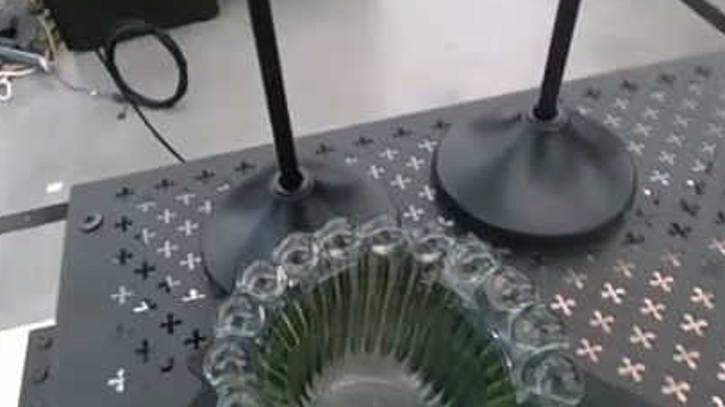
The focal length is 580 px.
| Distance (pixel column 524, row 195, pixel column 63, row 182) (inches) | 68 |
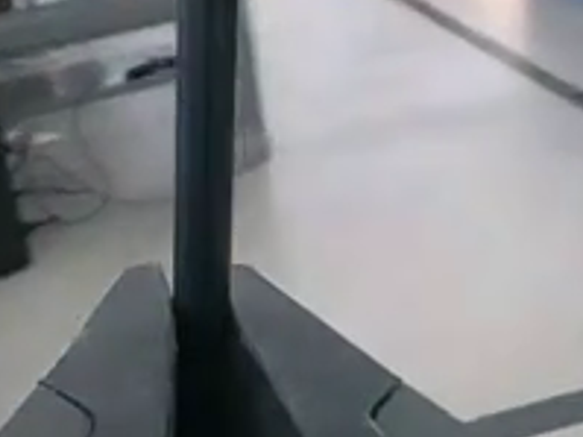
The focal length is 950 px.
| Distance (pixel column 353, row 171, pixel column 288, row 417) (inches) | 100 |
